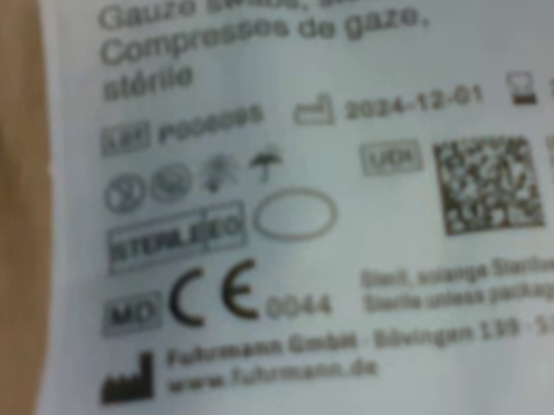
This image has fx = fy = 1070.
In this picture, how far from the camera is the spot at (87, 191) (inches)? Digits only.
4.1

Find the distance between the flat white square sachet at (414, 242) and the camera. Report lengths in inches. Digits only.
3.8

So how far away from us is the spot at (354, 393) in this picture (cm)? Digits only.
9.1

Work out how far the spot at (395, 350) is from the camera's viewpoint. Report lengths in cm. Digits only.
9.3

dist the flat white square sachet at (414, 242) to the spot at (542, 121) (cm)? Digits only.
1.9

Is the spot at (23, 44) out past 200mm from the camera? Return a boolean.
false

